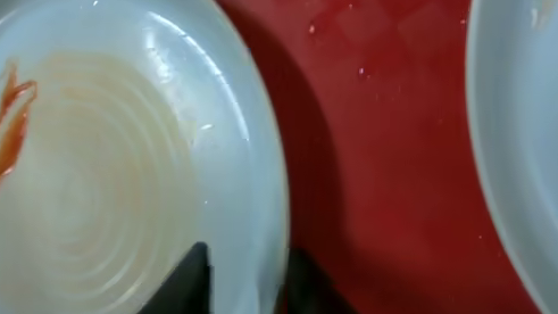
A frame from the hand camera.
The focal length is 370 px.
[request] To grab the plate seen at <542, 11>, do I steer left or right? Return JSON.
[reply] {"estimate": "right"}
[request] What's the approach-axis offset to the plate seen at <542, 11> from the fingertips in cm? Return JSON.
[reply] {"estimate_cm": 1.6}
